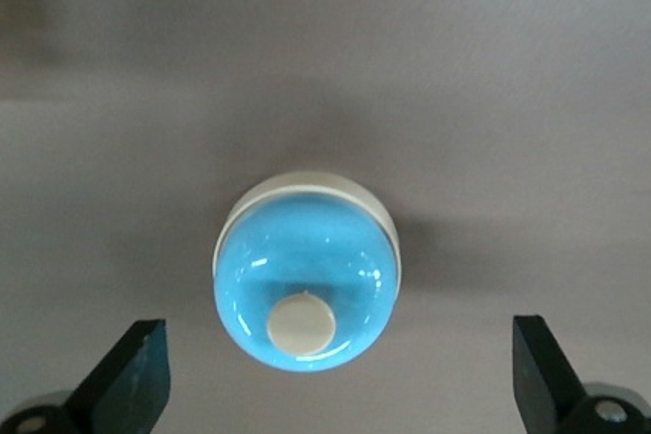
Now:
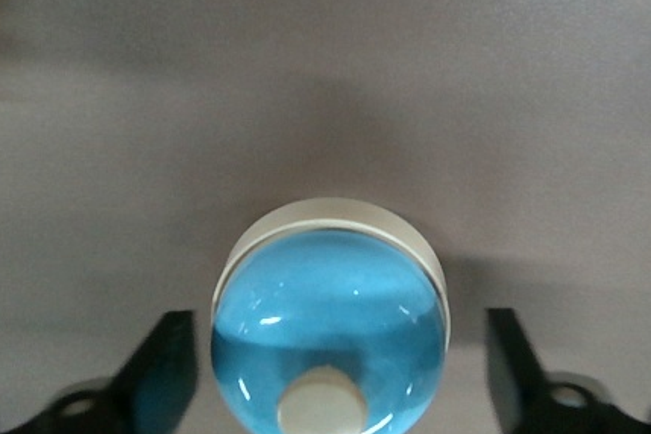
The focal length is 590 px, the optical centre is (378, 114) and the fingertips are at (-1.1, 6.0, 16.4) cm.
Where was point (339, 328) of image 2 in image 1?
[314, 266]
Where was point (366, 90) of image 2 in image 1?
[332, 86]
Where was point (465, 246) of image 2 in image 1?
[412, 206]
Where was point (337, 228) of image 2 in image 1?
[311, 192]
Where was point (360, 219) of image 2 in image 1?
[329, 185]
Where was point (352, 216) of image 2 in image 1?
[323, 183]
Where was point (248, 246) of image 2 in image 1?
[242, 208]
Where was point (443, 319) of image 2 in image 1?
[395, 263]
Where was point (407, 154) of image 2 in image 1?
[365, 135]
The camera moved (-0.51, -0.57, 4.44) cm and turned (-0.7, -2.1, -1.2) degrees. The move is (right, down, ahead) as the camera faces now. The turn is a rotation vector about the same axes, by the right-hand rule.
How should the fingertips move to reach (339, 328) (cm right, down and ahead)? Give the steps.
Same point in image 1: (314, 266)
Lens distortion: small
With the camera's turn undone = (314, 266) rotated by (0.7, 2.1, 1.2) degrees = (333, 257)
Shift in y = 257 - 328 = -71 px
Pixels from centre = 257 - 114 = 143 px
Depth = (focal length × move down - pixels from centre × move ahead) / shift = (590 × (-0.57) - 143 × 4.44) / (-71) = (-336.3 - 634.92) / (-71) = -971.22 / (-71) = 13.7 cm
Right of the camera = (x - centre x) × depth / focal length = (339 - 378) × 13.7 / 590 = -0.9 cm
Down from the camera = (y - centre y) × depth / focal length = (328 - 114) × 13.7 / 590 = 5.0 cm
From the fingertips = (right, down, depth) - fingertips = (-0.9, 5.0, 13.7) - (-1.1, 6.0, 16.4) = (0.2, -1.0, -2.7) cm
Would closing now pinch that exact spot? maybe
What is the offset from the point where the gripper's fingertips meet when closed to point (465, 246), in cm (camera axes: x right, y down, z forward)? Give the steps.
Same point in image 1: (412, 206)
Lens distortion: small
With the camera's turn undone = (412, 206) rotated by (0.7, 2.1, 1.2) degrees = (432, 200)
Shift in y = 200 - 246 = -46 px
Pixels from centre = 200 - 114 = 86 px
Depth = (focal length × move down - pixels from centre × move ahead) / shift = (590 × (-0.57) - 86 × 4.44) / (-46) = (-336.3 - 381.84) / (-46) = -718.14 / (-46) = 15.6 cm
Right of the camera = (x - centre x) × depth / focal length = (465 - 378) × 15.6 / 590 = 2.3 cm
Down from the camera = (y - centre y) × depth / focal length = (246 - 114) × 15.6 / 590 = 3.5 cm
From the fingertips = (right, down, depth) - fingertips = (2.3, 3.5, 15.6) - (-1.1, 6.0, 16.4) = (3.4, -2.5, -0.8) cm
Would closing now pinch that exact spot? no
